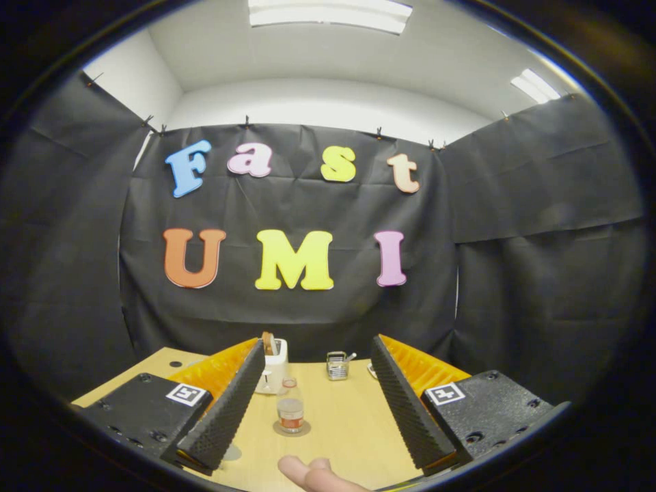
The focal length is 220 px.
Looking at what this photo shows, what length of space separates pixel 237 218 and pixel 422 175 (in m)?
1.082

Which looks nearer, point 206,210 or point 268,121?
point 206,210

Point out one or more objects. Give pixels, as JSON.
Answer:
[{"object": "round disc", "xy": [304, 428]}]

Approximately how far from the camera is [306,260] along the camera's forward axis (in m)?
1.012

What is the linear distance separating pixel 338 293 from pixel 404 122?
4.717 feet

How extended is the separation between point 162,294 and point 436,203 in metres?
1.593

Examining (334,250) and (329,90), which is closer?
(334,250)

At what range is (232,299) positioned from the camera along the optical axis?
3.036 feet

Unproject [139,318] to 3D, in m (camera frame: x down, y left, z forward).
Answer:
(0.428, 0.999, 0.805)

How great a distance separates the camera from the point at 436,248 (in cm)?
111.9

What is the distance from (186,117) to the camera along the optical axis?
115.7 cm

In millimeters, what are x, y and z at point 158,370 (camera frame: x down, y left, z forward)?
(549, 652, 539)

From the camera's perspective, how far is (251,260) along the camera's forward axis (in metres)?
0.978

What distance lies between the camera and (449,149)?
1.189 metres

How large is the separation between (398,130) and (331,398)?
5.702 ft

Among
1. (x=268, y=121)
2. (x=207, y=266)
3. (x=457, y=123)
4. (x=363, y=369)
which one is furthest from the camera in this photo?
(x=457, y=123)

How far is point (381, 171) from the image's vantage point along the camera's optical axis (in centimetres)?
117.9

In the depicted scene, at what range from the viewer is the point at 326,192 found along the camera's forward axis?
110.2cm
